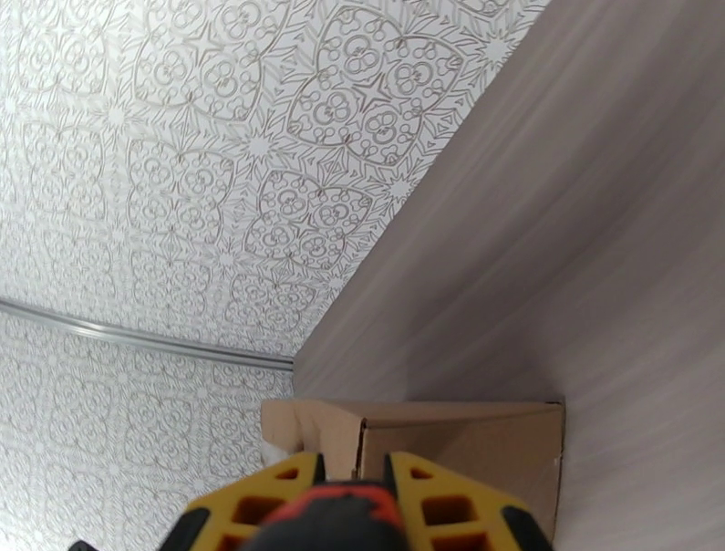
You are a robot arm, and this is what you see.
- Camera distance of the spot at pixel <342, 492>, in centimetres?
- 6.1 centimetres.
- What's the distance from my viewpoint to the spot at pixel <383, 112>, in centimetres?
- 43.7 centimetres.
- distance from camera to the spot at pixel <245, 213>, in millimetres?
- 558 millimetres.
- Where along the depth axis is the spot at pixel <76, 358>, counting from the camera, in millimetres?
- 706 millimetres.
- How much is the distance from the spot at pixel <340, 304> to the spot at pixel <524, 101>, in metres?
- 0.474 metres.
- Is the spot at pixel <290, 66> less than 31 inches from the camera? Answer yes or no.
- Yes.
